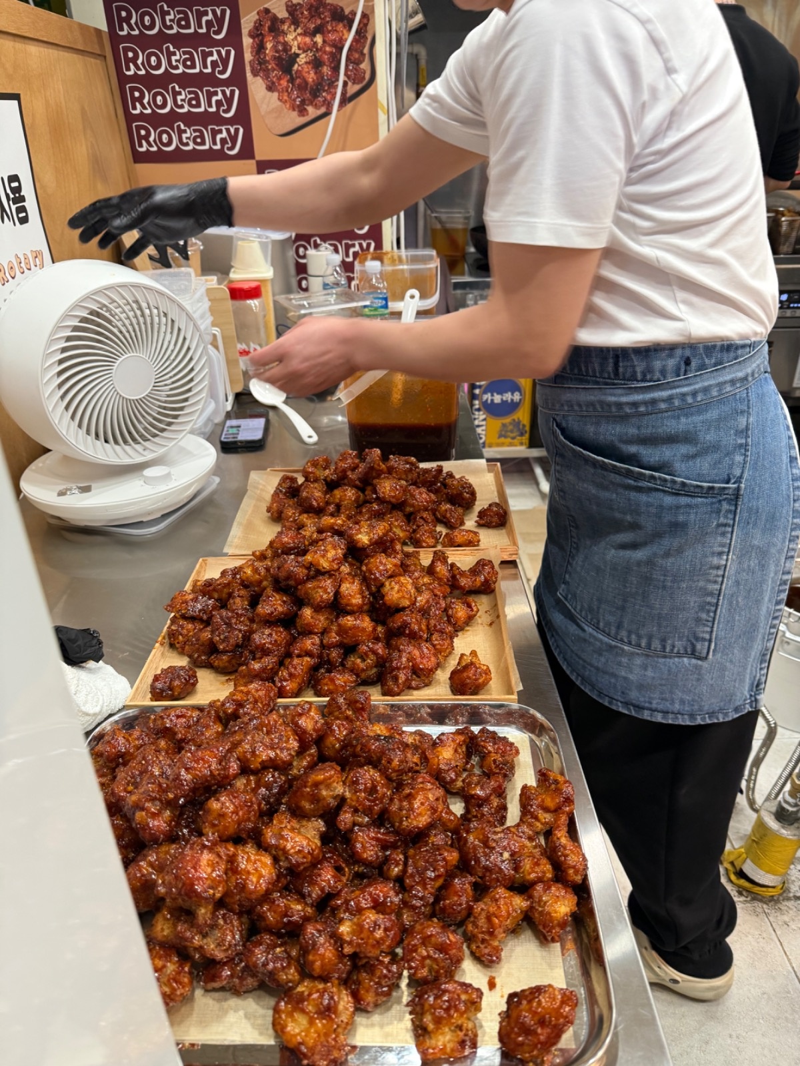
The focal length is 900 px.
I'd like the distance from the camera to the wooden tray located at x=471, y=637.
Roughly 37.3 in

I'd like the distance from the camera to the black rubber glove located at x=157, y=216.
Roughly 44.3 in

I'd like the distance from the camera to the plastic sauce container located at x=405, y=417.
Roughly 49.8 in

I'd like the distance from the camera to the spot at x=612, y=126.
Roughly 26.7 in

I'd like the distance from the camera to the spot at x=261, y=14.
Roughly 61.7 in

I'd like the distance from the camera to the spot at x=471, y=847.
Roughly 27.7 in

